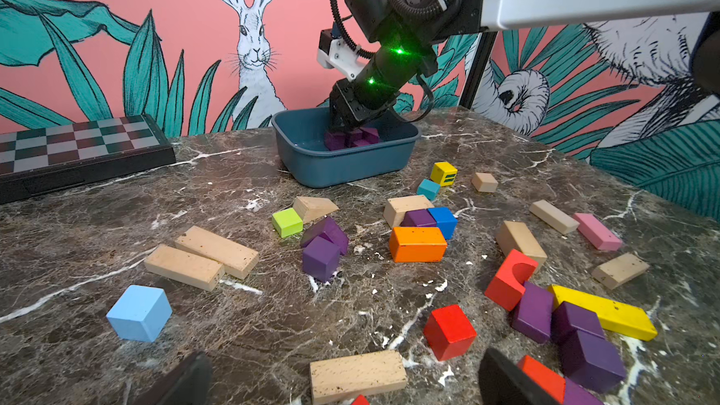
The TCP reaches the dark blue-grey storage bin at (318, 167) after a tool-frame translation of 36 mm left, 46 mm down and 323 mm forward.
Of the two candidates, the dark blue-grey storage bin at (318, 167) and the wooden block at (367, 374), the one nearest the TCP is the wooden block.
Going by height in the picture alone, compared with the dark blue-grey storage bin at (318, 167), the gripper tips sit lower.
